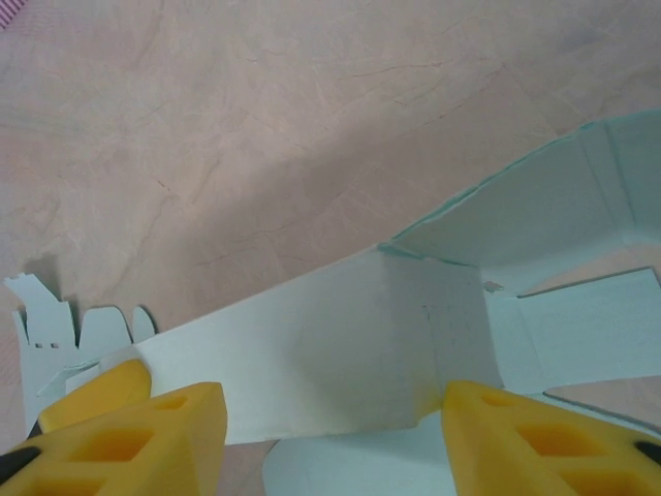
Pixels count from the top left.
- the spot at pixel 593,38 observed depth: 14.8 centimetres
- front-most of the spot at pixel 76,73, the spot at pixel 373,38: the spot at pixel 373,38
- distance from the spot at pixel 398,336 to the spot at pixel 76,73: 44.3 centimetres
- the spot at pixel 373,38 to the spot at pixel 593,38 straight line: 9.6 centimetres
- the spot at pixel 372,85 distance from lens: 20.2 centimetres
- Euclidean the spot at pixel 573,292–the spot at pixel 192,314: 23.9 centimetres
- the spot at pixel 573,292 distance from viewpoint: 15.4 centimetres
